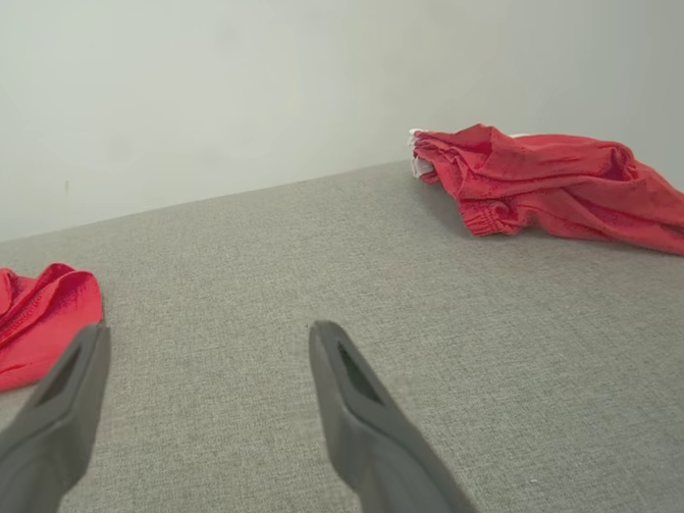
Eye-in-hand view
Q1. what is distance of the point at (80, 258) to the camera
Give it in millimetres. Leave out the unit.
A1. 358

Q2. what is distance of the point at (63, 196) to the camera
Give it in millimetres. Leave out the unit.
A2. 575

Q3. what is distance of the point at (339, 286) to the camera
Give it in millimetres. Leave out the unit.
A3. 307

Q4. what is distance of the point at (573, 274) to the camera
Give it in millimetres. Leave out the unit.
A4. 316

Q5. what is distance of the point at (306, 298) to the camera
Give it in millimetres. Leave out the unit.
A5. 296

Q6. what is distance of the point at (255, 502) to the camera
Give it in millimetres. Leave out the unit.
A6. 183

